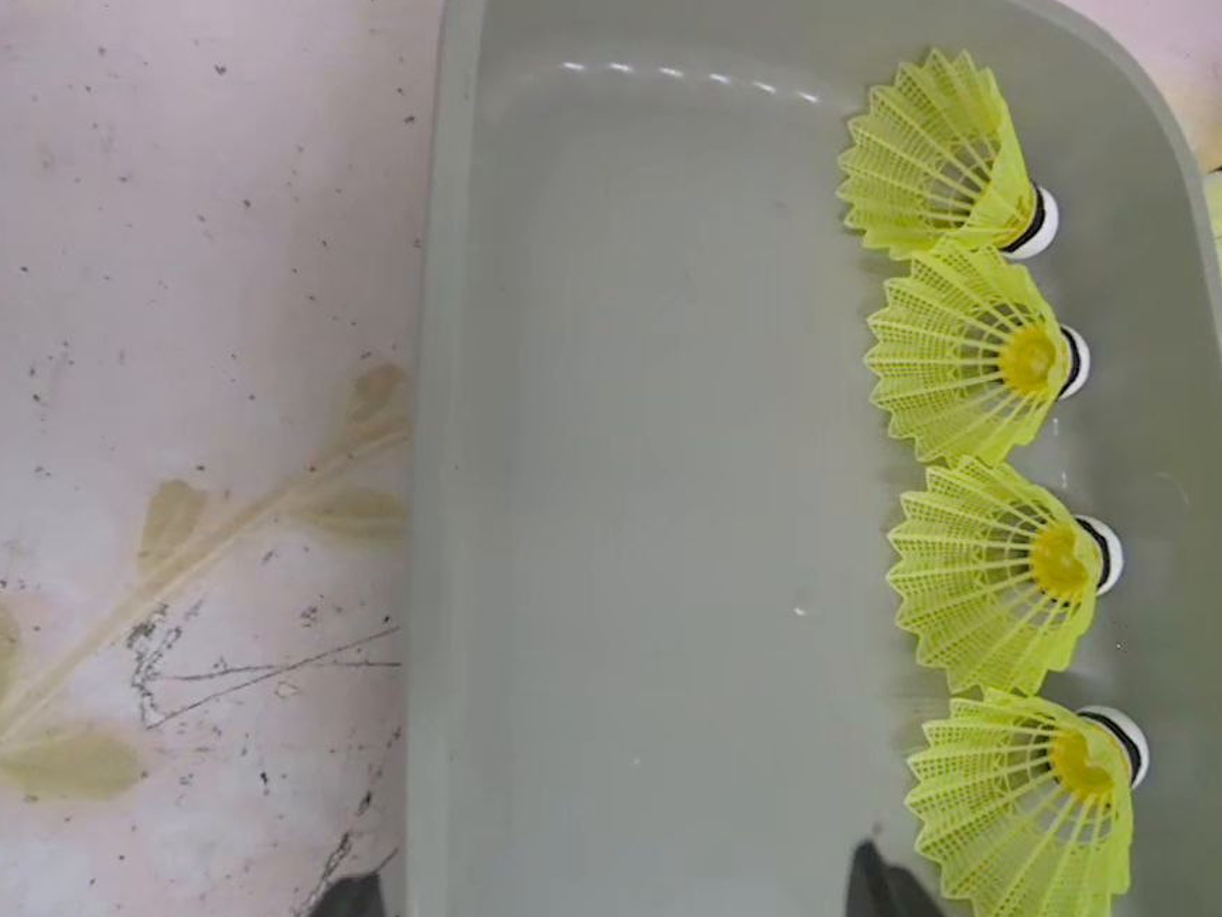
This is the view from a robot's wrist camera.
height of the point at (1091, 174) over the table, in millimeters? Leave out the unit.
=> 36
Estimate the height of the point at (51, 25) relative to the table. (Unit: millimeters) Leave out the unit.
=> 0
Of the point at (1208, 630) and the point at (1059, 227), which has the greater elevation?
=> point at (1208, 630)
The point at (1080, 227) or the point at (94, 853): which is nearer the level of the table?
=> point at (94, 853)
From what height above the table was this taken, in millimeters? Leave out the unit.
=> 250
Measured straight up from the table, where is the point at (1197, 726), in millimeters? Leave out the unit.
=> 35
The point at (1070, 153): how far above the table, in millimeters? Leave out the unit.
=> 34
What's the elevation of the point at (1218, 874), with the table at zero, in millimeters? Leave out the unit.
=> 36
